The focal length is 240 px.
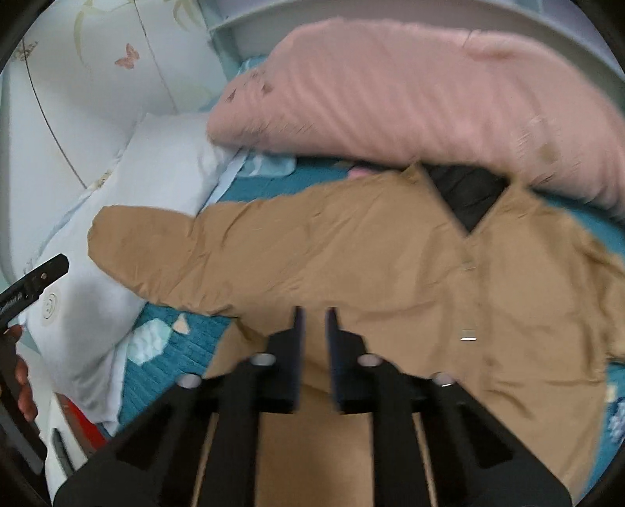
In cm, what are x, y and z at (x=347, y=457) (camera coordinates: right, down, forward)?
(2.9, 16.6, 14.4)

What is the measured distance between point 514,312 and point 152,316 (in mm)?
440

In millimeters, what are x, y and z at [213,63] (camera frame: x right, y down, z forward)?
(-399, -773, 693)

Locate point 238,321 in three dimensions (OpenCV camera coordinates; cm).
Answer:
(-7.7, 7.1, 23.7)

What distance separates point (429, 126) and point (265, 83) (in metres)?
0.269

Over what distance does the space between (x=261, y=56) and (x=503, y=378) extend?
3.833 ft

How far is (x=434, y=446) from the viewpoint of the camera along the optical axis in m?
0.047

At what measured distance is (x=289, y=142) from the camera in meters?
0.371

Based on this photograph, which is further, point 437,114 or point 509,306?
point 437,114

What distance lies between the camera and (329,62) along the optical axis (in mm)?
288

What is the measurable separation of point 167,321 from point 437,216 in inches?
14.63

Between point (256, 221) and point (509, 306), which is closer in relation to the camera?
point (509, 306)

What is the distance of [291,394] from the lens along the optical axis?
0.066m

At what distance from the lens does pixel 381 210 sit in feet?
0.981

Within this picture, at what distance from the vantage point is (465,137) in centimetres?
24.7

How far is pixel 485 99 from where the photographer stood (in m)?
0.209

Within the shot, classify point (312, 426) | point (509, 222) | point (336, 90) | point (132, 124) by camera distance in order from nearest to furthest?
1. point (312, 426)
2. point (509, 222)
3. point (336, 90)
4. point (132, 124)

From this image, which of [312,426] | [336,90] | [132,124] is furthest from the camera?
[132,124]

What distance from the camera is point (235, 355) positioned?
20.9 centimetres

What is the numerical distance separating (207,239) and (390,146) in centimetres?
29.2

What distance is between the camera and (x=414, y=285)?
0.751 ft

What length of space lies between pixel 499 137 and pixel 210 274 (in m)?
0.420
